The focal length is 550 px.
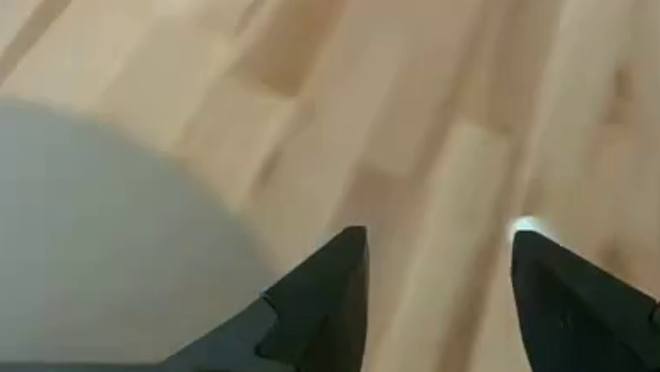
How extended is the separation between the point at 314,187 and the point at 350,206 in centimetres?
2.1

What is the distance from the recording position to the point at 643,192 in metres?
0.311

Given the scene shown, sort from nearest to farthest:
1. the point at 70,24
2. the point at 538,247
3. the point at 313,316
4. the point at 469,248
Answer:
the point at 313,316, the point at 538,247, the point at 469,248, the point at 70,24

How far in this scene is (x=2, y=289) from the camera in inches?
10.57

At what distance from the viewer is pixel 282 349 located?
2.47 inches

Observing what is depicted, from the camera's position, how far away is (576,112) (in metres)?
0.327

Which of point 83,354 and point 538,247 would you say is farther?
point 83,354

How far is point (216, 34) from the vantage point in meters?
0.323

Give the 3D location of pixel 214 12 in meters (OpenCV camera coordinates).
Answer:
(-0.066, -0.101, 0.328)

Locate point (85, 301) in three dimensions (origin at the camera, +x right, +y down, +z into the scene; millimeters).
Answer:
(-109, 52, 267)

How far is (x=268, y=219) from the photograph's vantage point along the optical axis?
0.284m

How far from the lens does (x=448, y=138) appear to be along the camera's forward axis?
0.312m

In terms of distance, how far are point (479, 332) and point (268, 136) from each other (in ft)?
0.490

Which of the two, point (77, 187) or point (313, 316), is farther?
point (77, 187)

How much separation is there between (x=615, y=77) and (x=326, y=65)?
191 mm

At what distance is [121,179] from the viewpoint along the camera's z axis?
0.285m

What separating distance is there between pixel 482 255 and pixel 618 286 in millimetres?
215

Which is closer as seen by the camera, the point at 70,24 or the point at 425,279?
the point at 425,279

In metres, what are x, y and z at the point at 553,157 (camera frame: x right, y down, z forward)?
(0.134, -0.017, 0.314)

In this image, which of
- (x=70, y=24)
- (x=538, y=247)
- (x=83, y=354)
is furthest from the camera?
(x=70, y=24)

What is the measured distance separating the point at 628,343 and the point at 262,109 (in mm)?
263

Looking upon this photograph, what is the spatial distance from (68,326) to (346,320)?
0.726 feet

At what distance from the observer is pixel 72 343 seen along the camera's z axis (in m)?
0.260
